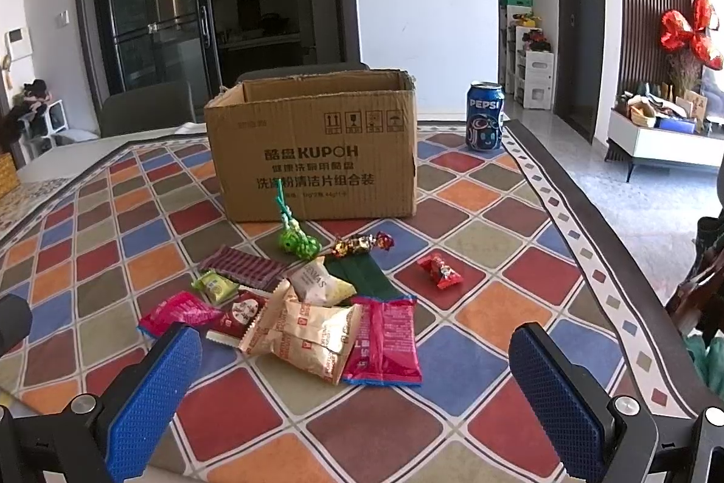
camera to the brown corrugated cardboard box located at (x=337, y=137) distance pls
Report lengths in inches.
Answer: ~15.1 inches
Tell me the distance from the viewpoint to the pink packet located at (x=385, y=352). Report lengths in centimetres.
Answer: ~25.5 centimetres
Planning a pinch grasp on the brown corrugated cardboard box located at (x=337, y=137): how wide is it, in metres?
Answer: ~0.224 metres
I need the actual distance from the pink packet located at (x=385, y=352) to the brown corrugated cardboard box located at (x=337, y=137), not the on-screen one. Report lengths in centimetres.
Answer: ~22.2 centimetres
